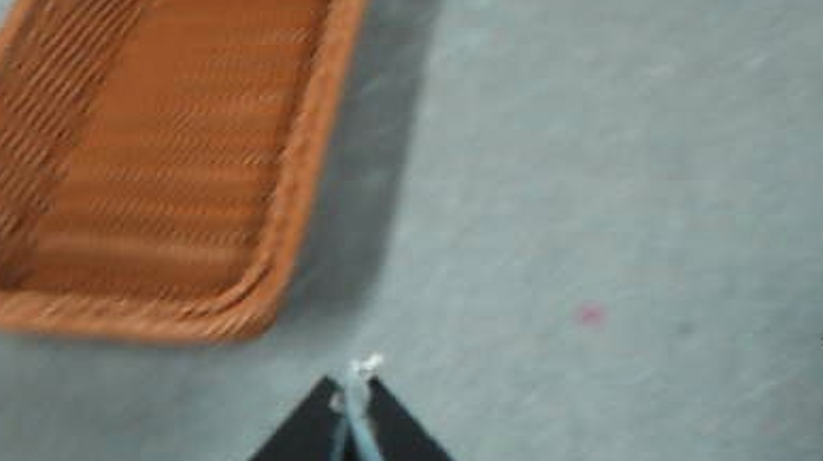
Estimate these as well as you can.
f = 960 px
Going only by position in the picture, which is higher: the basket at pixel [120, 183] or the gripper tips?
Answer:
the basket at pixel [120, 183]
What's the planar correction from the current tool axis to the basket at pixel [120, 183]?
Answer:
0.122 m to the left, 0.092 m down
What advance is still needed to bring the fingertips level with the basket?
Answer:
0.347 m
